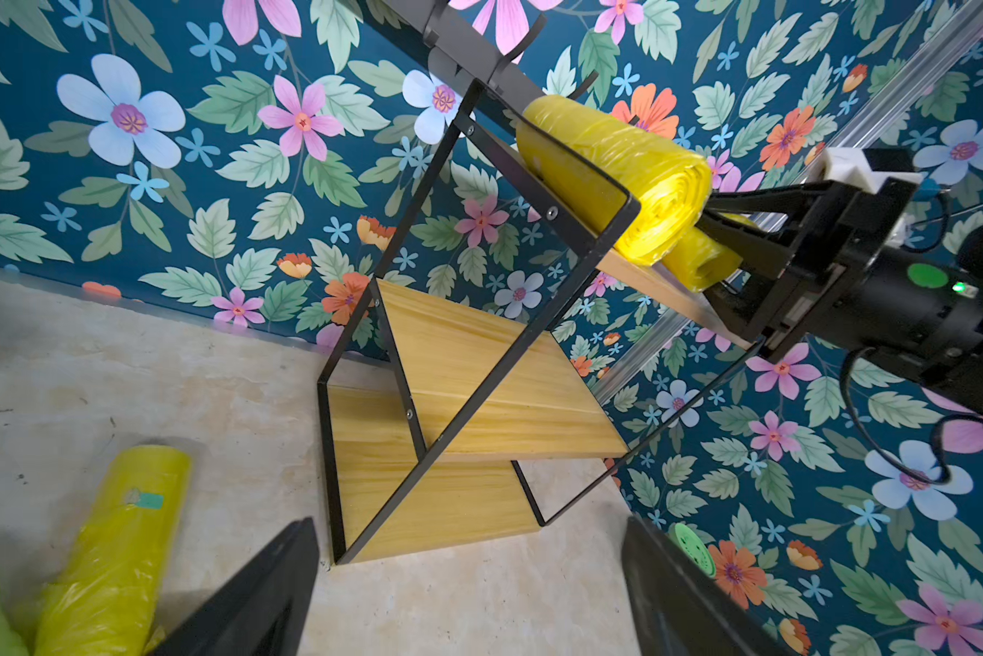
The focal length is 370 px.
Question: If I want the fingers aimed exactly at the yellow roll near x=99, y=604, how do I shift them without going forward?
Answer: 8.7 in left, 5.6 in down

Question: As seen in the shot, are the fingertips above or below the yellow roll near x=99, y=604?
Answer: above

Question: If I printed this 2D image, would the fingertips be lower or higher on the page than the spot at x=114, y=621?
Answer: higher

